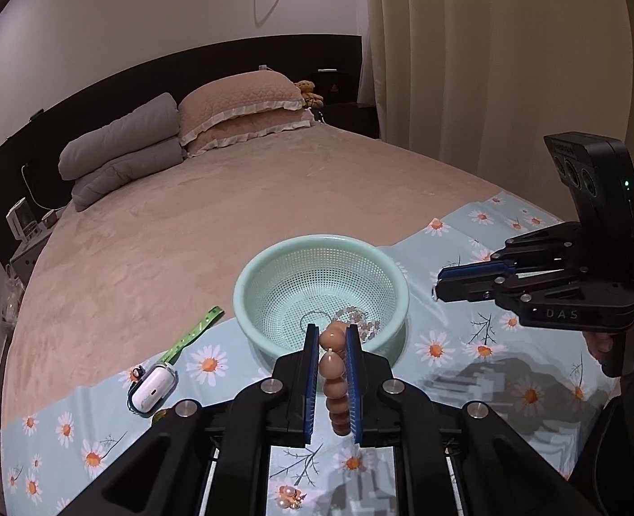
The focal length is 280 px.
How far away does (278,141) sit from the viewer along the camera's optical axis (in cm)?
114.5

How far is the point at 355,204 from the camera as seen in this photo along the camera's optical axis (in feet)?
2.050

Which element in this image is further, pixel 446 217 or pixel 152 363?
pixel 446 217

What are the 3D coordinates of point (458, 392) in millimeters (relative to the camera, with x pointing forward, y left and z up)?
(274, -170, -162)

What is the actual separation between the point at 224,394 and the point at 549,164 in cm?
131.9

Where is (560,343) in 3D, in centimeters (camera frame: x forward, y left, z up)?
(27.9, -36.4, -12.7)

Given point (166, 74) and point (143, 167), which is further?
point (166, 74)

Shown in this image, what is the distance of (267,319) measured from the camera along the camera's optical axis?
1.245ft

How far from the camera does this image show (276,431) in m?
0.062

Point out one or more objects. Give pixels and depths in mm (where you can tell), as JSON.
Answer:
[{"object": "green strap", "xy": [194, 334], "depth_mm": 361}, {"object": "brown bead bracelet", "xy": [333, 377]}, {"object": "mint green basket", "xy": [250, 276], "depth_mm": 349}]

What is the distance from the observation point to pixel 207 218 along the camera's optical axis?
64.0 cm

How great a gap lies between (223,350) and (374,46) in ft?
5.862

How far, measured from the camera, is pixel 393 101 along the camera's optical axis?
144.8cm

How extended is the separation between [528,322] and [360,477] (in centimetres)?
22.1

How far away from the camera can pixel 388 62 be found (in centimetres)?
130.3

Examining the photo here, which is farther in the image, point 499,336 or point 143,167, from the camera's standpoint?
point 143,167

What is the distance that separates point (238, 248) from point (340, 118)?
1413 mm

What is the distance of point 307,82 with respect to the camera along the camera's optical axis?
1.556 m
